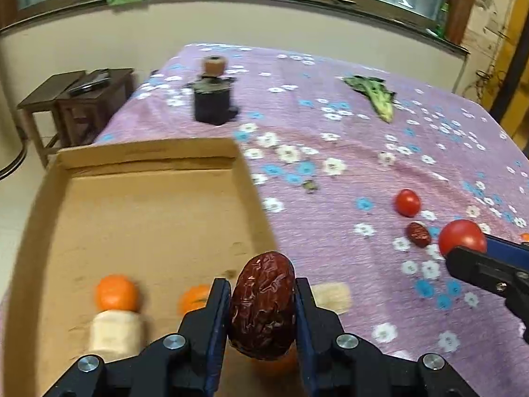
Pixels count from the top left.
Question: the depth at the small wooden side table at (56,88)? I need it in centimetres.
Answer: about 108.0 cm

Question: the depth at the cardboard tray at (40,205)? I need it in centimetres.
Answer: about 21.0 cm

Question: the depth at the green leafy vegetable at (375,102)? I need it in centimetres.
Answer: about 48.6 cm

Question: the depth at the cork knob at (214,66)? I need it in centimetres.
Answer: about 34.8 cm

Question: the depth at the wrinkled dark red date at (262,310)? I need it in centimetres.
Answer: about 10.1 cm

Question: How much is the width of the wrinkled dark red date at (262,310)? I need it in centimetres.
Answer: about 2.4 cm

